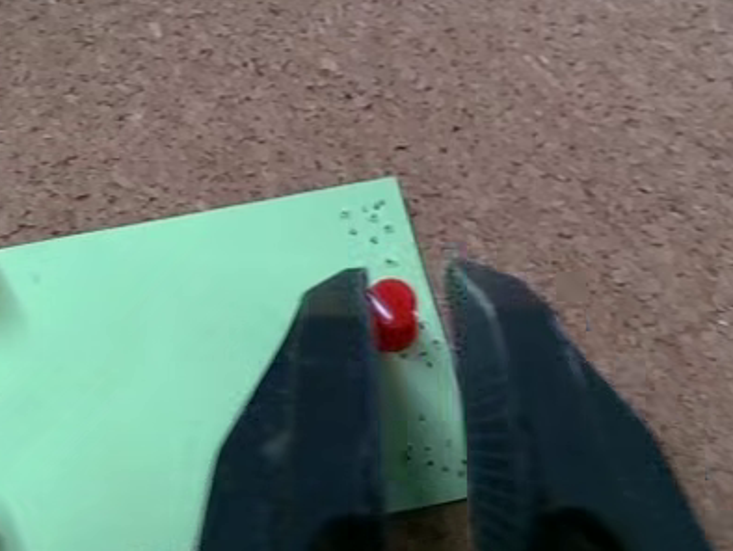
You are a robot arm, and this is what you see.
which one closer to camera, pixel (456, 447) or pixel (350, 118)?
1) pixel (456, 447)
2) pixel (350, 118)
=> 1)
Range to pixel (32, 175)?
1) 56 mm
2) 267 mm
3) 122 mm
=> 3)
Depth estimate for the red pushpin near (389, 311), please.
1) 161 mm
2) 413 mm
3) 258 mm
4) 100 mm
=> 4)
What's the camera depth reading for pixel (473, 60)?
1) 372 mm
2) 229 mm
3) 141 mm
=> 3)
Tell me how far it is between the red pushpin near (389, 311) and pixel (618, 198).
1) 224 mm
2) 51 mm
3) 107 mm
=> 2)
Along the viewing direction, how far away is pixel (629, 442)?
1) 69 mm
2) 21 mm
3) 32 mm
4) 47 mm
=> 1)
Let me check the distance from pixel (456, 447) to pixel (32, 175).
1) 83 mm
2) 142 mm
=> 1)
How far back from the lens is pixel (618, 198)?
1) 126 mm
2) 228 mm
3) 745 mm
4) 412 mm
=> 1)
